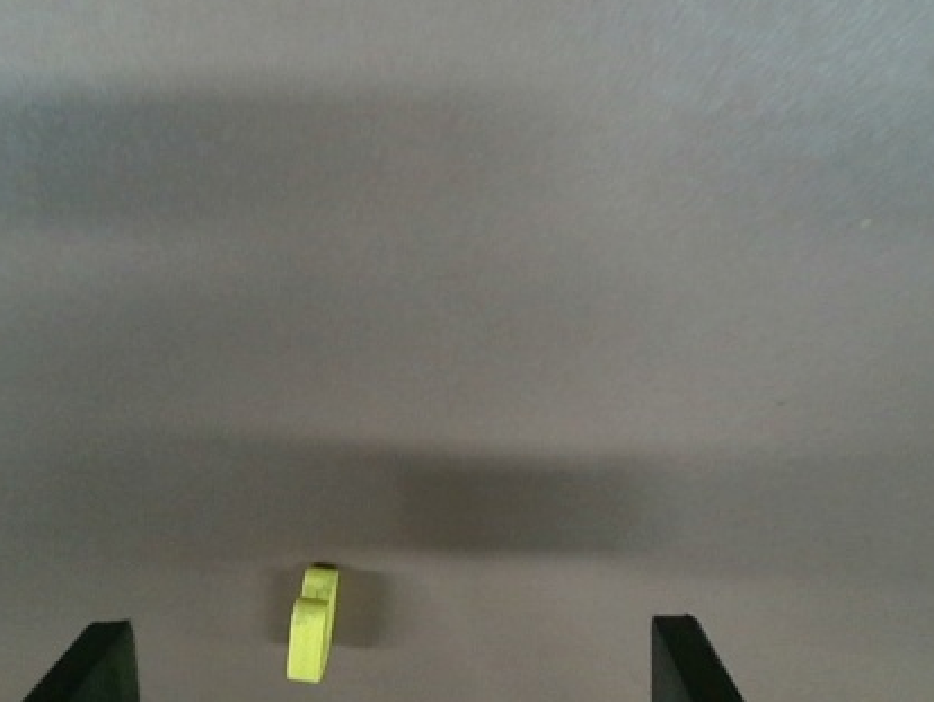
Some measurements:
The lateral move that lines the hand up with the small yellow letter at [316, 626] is 2 centimetres left.
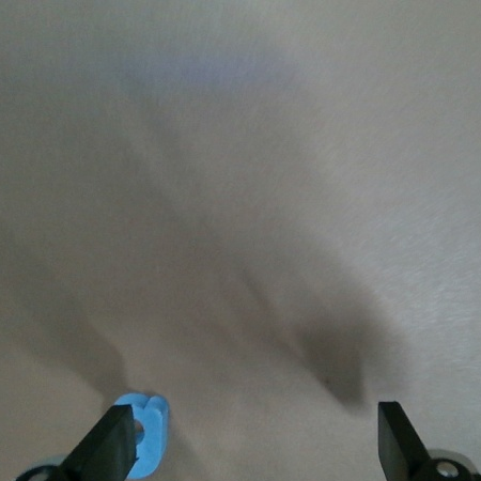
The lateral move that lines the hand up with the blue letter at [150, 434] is 4 centimetres left.
